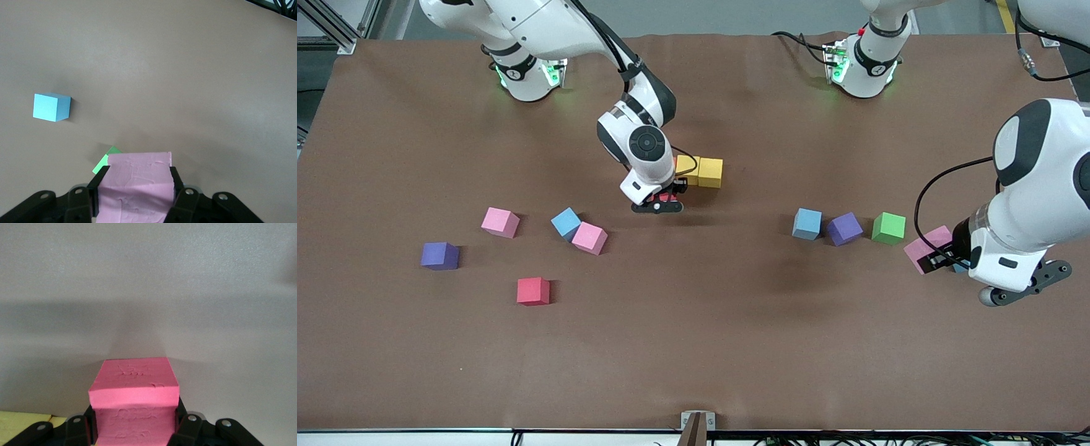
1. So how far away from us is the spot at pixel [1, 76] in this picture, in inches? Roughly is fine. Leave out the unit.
19
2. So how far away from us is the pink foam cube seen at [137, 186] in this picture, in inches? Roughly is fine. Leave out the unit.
5
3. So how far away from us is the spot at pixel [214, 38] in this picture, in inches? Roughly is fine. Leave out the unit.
17
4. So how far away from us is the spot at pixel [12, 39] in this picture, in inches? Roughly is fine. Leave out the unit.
19
